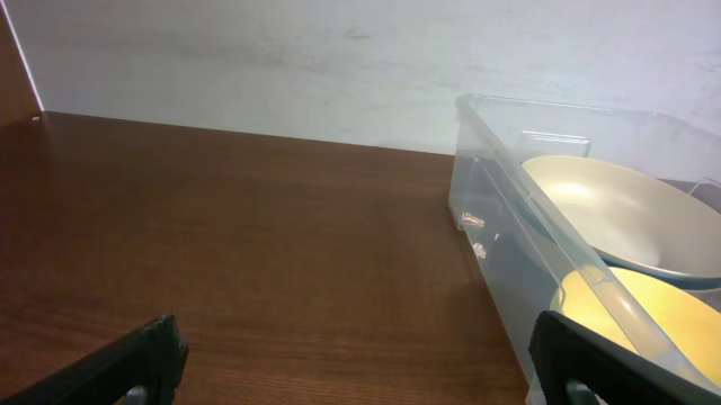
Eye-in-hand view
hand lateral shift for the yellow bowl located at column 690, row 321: 22.7 centimeters right.
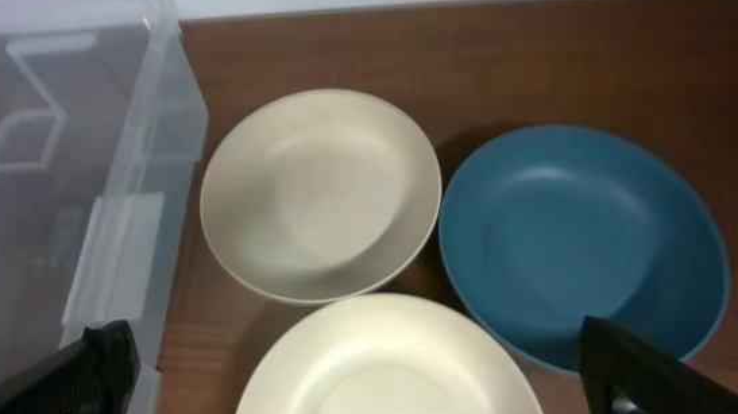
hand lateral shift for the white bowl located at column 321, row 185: 2.6 centimeters left.
